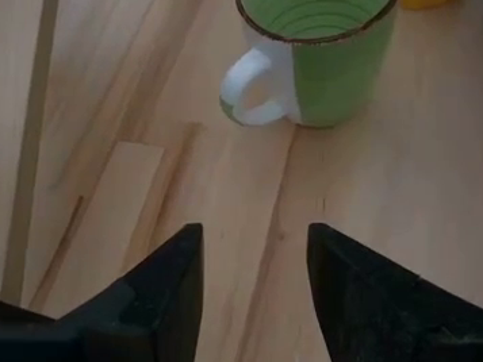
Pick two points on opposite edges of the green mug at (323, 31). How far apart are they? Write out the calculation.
Actual span ~ 7.7 cm
Endpoints: (244, 19), (388, 41)
Span in pixels = sqrt((388 - 244)**2 + (41 - 19)**2) = 146 px
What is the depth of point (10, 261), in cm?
15.0
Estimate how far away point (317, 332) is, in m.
0.250
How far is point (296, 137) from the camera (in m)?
0.311
